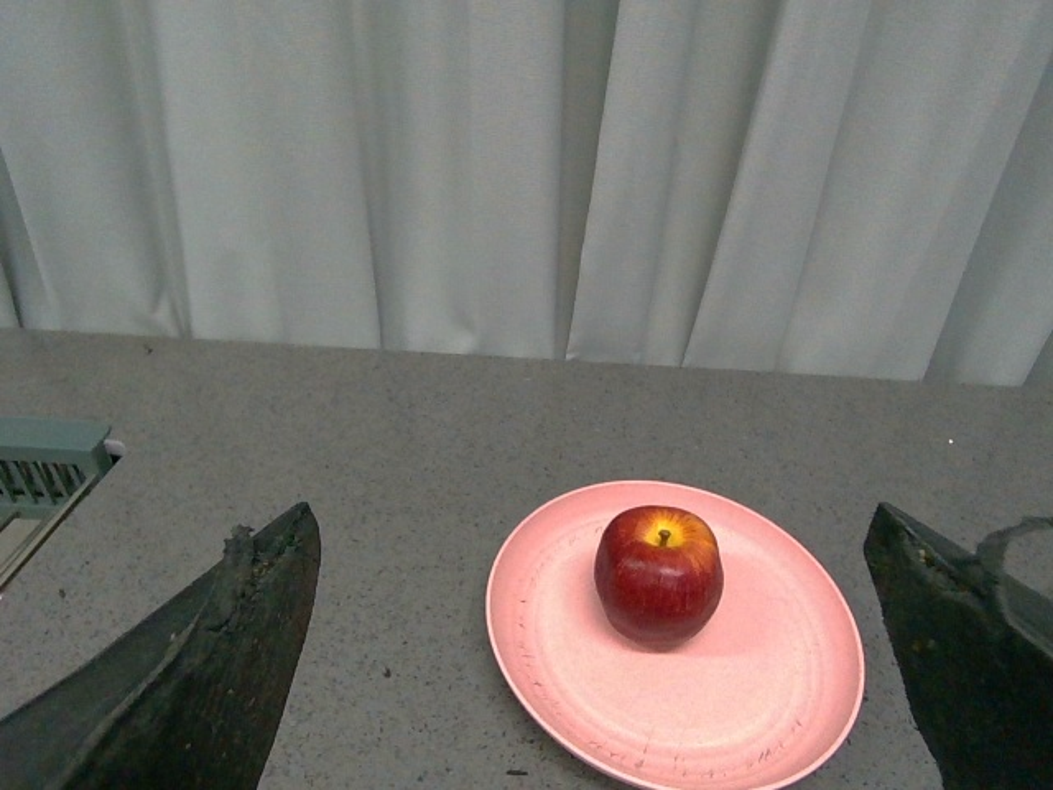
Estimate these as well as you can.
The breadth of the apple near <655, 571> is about 73 mm.
